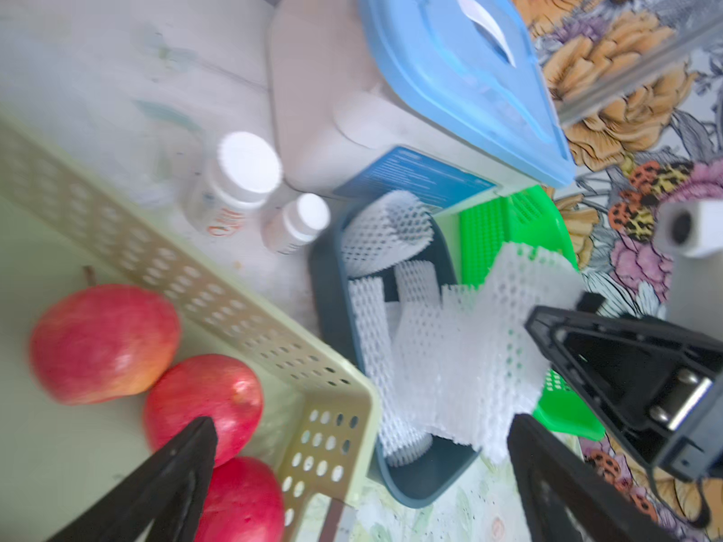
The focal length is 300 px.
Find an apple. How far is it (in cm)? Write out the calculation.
Location: (105, 337)
Edges: (92, 287), (117, 397)
Apparent size = sqrt((117 - 92)**2 + (397 - 287)**2) = 113 px
True size ~ 5.3 cm
Distance from the camera = focal length * true size / apparent size = 300 * 5.3 / 113 = 14.1 cm
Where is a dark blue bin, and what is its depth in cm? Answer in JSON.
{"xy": [416, 482], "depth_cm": 25.5}
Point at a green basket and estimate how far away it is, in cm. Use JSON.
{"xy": [485, 232], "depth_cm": 45.6}
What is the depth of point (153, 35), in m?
0.265
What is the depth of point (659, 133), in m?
0.607
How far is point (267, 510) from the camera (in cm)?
17.5
